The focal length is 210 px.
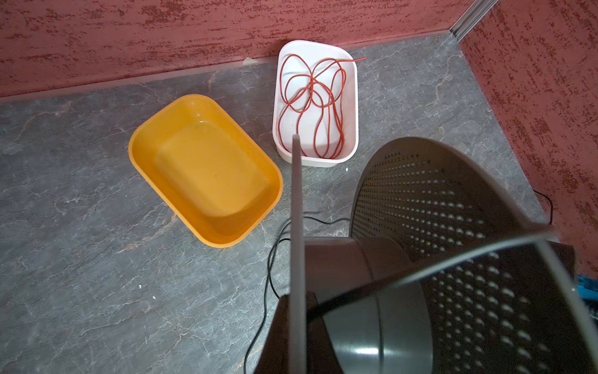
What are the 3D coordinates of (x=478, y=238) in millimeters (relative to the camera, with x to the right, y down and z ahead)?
(63, 17, 73)

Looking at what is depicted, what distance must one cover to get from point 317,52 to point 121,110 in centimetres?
41.2

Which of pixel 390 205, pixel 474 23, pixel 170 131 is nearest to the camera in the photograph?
pixel 390 205

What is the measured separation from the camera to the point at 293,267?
0.072m

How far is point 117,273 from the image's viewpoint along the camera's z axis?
35.0cm

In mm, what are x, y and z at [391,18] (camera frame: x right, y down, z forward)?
(236, -388, 523)

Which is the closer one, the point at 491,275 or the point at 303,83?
the point at 491,275

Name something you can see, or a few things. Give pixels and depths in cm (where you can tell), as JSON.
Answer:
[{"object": "loose red cord", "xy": [312, 79]}, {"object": "white plastic tray", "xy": [317, 161], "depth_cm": 38.4}, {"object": "empty yellow plastic tray", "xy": [207, 168], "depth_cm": 41.0}]

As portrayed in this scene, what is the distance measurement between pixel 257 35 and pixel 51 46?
13.95 inches

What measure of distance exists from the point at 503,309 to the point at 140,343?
45.7 cm

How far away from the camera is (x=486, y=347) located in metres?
0.070

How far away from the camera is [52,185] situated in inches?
14.42

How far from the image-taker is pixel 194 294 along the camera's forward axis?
1.180ft

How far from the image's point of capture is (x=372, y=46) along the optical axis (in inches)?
21.54

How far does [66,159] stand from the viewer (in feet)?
1.246

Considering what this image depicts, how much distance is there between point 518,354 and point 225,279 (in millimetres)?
380

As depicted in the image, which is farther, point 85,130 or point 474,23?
point 474,23

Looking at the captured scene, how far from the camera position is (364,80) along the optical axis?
51.8cm
